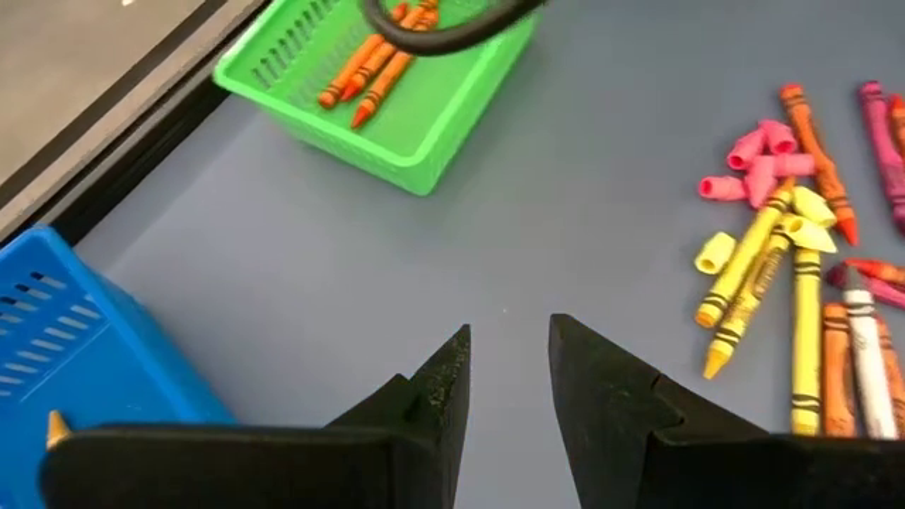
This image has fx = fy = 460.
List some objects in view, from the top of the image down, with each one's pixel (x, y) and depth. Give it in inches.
1. green plastic basket: [294, 48], 9.3 in
2. orange crayon: [383, 53], 10.5 in
3. orange crayon: [399, 62], 10.5 in
4. orange crayon: [328, 98], 10.2 in
5. orange crayon: [796, 108], 9.4 in
6. pink eraser cap: [781, 139], 9.0 in
7. pink eraser cap: [750, 146], 9.0 in
8. pink eraser cap: [786, 164], 8.8 in
9. pink eraser cap: [760, 181], 8.7 in
10. pink eraser cap: [714, 187], 8.8 in
11. yellow crayon: [762, 270], 8.2 in
12. yellow crayon: [711, 308], 8.0 in
13. blue plastic basket: [75, 344], 8.7 in
14. white crayon: [868, 362], 7.5 in
15. yellow crayon: [806, 402], 7.4 in
16. orange crayon: [839, 420], 7.3 in

